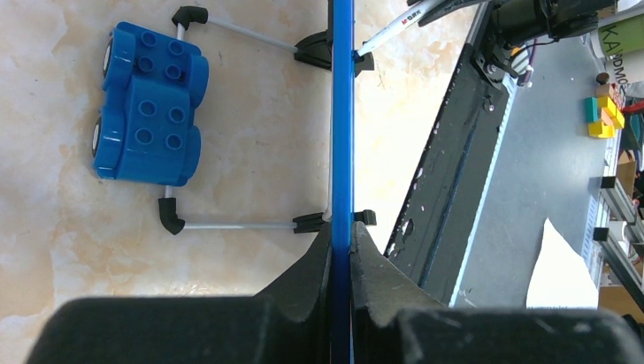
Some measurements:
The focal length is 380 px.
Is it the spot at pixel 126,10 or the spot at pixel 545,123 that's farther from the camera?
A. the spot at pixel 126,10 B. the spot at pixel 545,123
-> B
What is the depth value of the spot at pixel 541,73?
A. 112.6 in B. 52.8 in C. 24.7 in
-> C
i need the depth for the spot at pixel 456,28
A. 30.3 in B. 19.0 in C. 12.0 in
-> B
